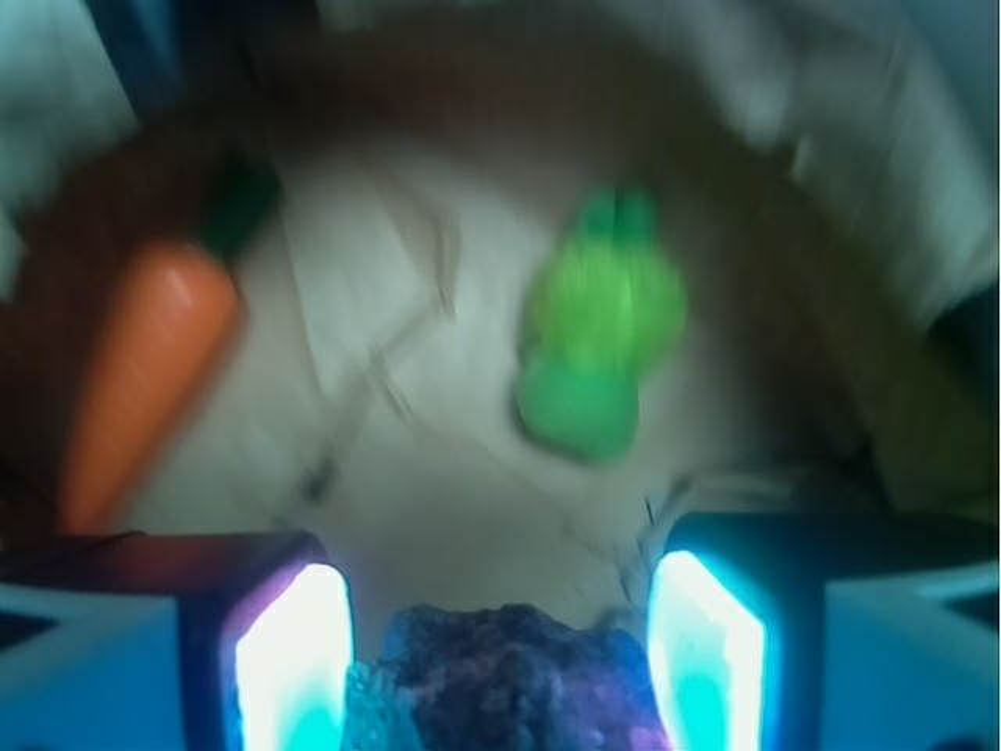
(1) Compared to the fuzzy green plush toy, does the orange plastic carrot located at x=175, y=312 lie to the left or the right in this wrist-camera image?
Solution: left
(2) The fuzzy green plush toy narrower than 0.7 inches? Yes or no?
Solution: No.
